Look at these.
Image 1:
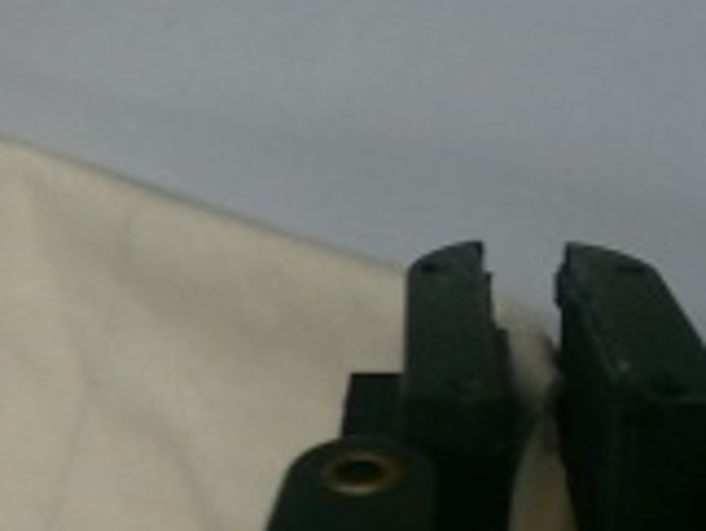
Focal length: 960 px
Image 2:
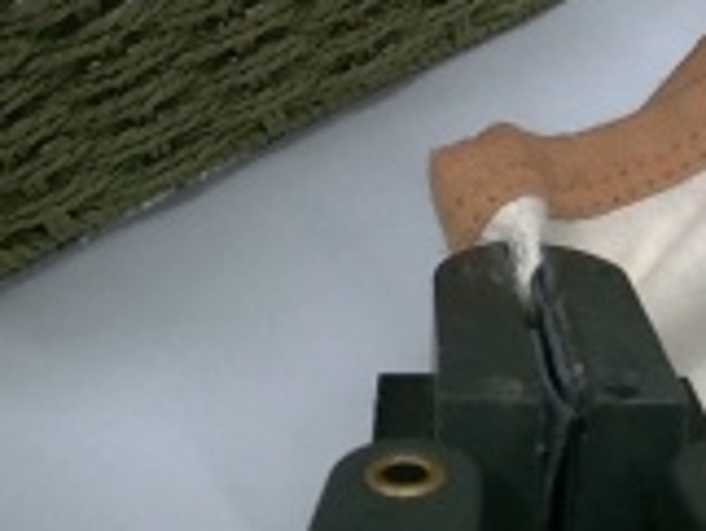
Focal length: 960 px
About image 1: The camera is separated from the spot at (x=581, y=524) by 0.085 m.
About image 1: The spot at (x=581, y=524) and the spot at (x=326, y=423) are 0.059 m apart.
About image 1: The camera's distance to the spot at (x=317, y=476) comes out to 0.069 m.
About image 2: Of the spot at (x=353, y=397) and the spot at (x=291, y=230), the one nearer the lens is the spot at (x=353, y=397).
